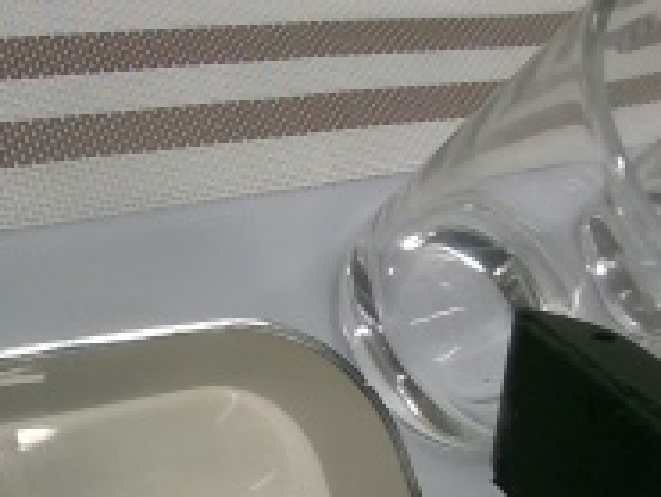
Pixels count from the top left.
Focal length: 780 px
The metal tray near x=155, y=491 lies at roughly 14.5 centimeters from the camera.
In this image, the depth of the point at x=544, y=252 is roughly 20.7 centimeters.
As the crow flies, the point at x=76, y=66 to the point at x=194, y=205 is 4.4 centimeters.
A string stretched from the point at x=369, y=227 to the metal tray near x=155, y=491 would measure 8.8 centimeters.
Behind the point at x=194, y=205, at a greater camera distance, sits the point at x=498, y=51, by 7.3 centimeters.
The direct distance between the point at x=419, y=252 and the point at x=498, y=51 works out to 8.5 centimeters.
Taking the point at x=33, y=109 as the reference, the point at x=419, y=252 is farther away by 2.9 centimeters.
